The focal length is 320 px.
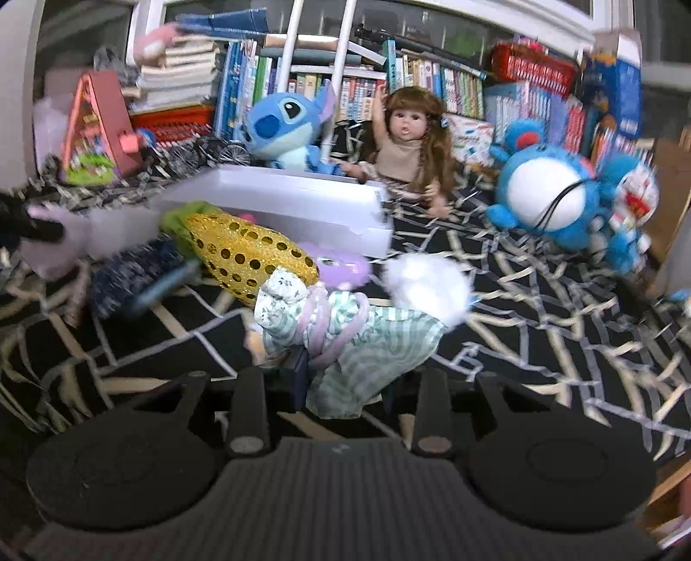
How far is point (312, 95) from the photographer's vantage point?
60.3 centimetres

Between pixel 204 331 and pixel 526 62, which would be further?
pixel 526 62

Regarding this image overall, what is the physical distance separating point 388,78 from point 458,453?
2.256ft

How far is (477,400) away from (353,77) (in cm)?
67.1

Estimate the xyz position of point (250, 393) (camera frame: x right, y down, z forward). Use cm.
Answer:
(-2.3, 3.0, 7.6)

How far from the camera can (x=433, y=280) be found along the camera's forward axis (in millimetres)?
255

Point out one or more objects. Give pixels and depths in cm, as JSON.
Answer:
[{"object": "white fluffy ball", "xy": [426, 284], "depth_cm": 25.2}, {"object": "green striped cloth", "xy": [345, 340], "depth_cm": 12.2}]

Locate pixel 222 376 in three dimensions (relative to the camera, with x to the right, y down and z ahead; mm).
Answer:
(-73, 63, 182)

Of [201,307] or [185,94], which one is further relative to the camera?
[185,94]

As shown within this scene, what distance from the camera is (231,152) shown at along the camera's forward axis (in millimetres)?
593

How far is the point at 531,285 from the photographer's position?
0.35 m

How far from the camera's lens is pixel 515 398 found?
0.07 meters

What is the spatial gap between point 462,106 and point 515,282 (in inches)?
18.86

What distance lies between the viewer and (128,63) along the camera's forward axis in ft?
1.88

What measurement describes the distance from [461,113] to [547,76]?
25.6cm

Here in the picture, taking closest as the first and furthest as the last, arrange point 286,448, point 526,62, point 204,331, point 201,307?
point 286,448 → point 204,331 → point 201,307 → point 526,62

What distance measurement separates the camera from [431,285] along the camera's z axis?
0.25 m

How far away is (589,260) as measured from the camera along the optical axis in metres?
0.46
